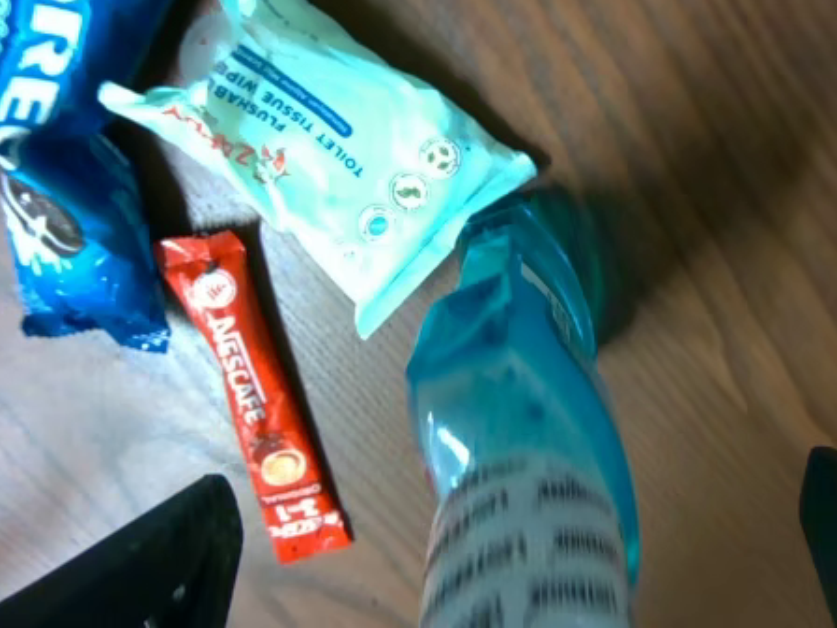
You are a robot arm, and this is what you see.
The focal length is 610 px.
Q: Suppose a person claims the bottle located at column 535, row 541 is farther from the lens than the packet located at column 361, row 161. Is that person wrong or right?
(A) wrong
(B) right
A: (A)
Q: To swap the blue Oreo biscuit pack and the bottle located at column 535, row 541, which way should someone at the camera slide the bottle located at column 535, row 541, right or left?
(A) right
(B) left
A: (B)
Q: From the camera's view, which side of the packet located at column 361, row 161 should I push, left or right, to slide it away from the blue Oreo biscuit pack?
(A) left
(B) right
A: (A)
Q: If the arm must stay on the far side of the packet located at column 361, row 161 from the bottle located at column 535, row 541, which side of the packet located at column 361, row 161 should it be on, right or left?
(A) right
(B) left
A: (B)
